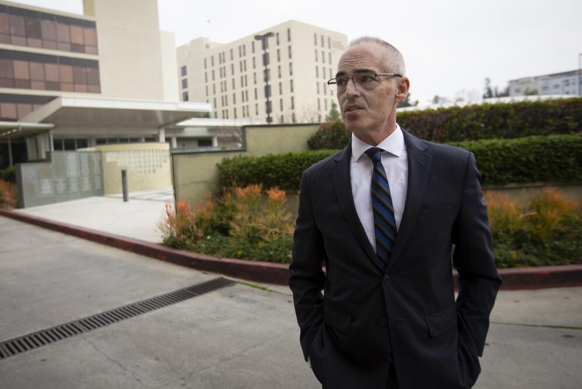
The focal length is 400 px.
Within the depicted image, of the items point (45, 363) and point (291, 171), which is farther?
point (291, 171)

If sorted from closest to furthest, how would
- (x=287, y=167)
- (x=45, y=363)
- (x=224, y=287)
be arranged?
1. (x=45, y=363)
2. (x=224, y=287)
3. (x=287, y=167)

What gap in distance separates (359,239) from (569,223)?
5565mm

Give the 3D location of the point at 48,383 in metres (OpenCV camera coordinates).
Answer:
(-1.97, 1.53, 3.19)

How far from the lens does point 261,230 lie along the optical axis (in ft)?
22.5

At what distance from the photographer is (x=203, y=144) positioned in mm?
49063

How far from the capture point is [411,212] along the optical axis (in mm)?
1577

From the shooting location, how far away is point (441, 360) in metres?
1.58

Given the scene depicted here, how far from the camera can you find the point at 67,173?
56.2 feet

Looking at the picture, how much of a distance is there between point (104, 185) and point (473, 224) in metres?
20.1

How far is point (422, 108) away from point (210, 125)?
3663cm

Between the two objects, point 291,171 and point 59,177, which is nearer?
point 291,171

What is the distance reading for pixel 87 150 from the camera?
1920 cm

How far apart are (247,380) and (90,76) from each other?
4188 cm

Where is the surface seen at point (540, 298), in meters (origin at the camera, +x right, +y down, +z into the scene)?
(2.76, 1.14, 4.63)

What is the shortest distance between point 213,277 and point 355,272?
4636 millimetres

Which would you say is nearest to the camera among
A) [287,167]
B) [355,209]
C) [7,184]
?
[355,209]

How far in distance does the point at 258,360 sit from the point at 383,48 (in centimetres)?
279

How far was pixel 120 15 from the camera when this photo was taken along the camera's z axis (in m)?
39.8

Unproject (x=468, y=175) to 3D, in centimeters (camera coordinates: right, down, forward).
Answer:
(74, -8, 171)

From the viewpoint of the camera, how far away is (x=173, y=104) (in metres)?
28.4

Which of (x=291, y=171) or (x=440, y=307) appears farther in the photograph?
(x=291, y=171)

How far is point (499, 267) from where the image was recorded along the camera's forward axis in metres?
5.13
